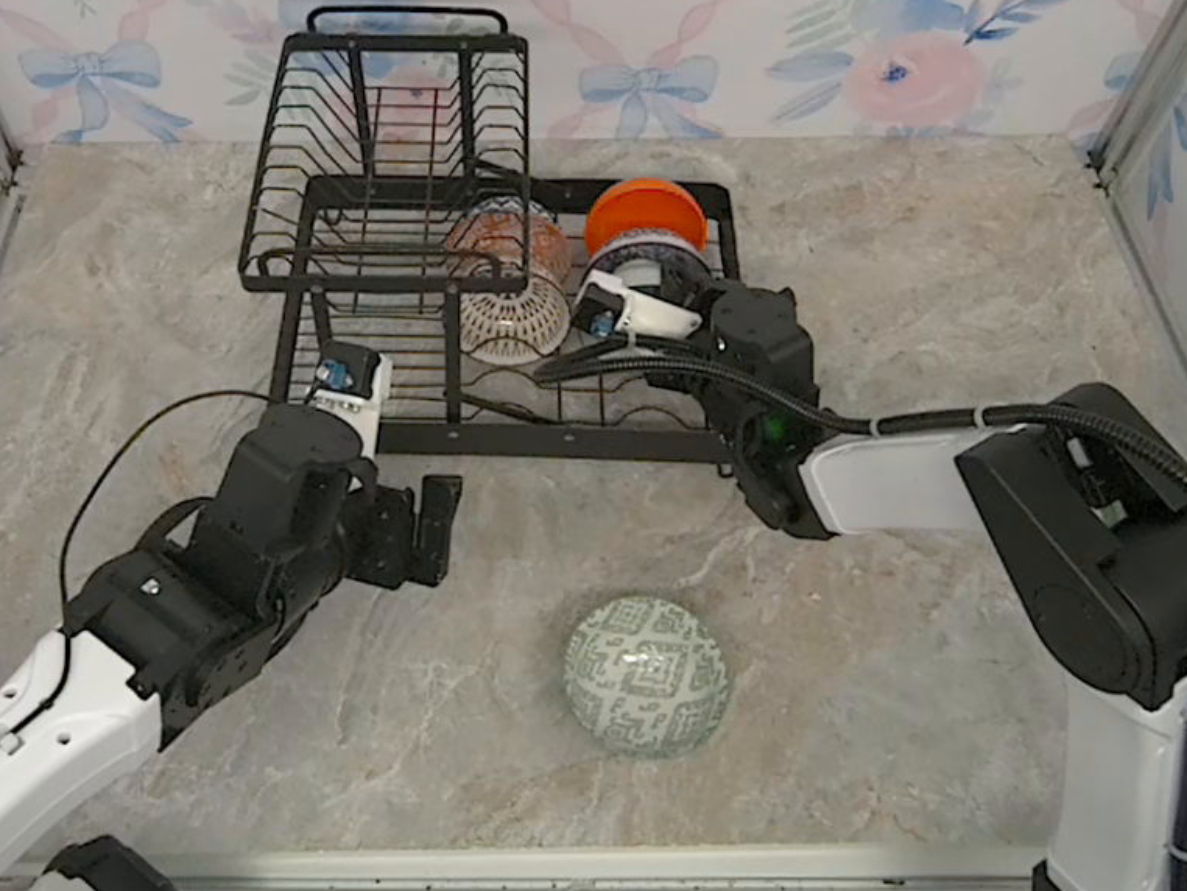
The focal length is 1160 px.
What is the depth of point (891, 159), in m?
1.238
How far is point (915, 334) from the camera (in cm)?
109.2
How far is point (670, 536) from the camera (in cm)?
95.6
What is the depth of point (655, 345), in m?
0.863
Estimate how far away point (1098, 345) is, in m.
1.087
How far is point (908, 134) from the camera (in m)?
1.262
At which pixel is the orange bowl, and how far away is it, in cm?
(636, 206), 107.3 cm
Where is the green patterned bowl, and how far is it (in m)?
(647, 678), 0.873 m
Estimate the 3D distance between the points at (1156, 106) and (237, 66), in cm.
93.5
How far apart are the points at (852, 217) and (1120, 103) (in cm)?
31.5
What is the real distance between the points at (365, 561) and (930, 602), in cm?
48.1
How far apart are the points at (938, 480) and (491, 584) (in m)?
0.410
